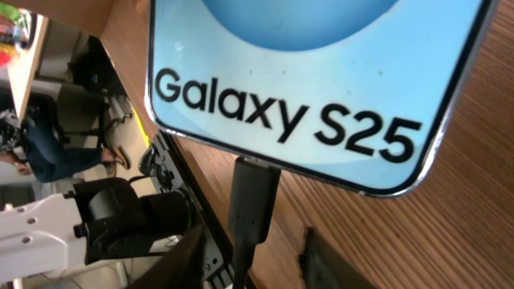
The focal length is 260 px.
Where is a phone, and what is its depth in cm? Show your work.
Location: (311, 84)
Endpoints: (146, 98), (457, 98)
Apparent size = 457 - 146 = 311 px
Physical size ≈ 6.9 cm
Distance = focal length · physical size / apparent size = 260 · 6.9 / 311 = 5.8 cm
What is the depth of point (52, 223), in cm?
24.5
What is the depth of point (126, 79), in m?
0.559
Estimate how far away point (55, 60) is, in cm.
184.5
